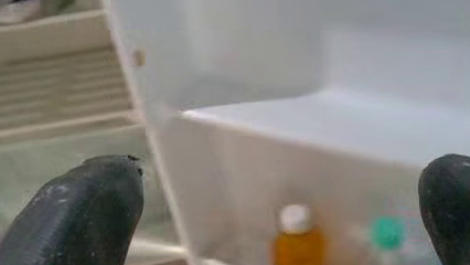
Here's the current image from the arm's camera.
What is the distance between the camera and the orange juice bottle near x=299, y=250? Approx. 52.4 cm.
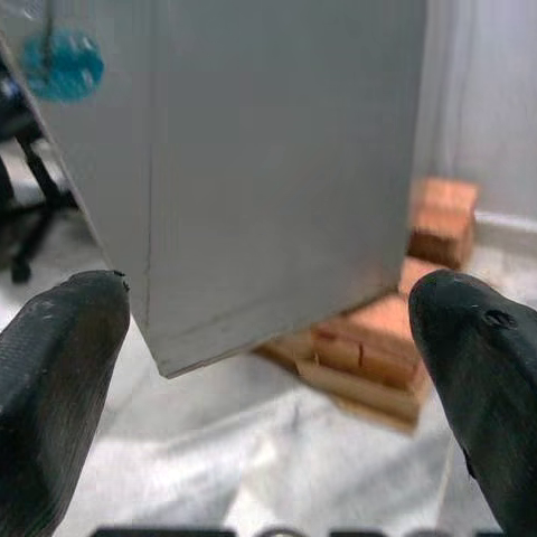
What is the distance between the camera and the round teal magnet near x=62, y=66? Approx. 37.1 cm.
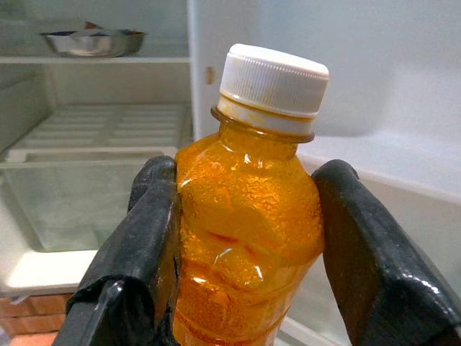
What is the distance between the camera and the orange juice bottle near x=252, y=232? Approx. 7.6 cm.
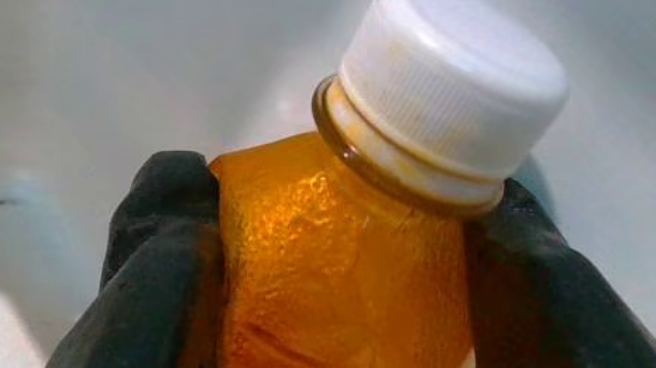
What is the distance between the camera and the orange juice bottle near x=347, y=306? Approx. 8.1 cm.
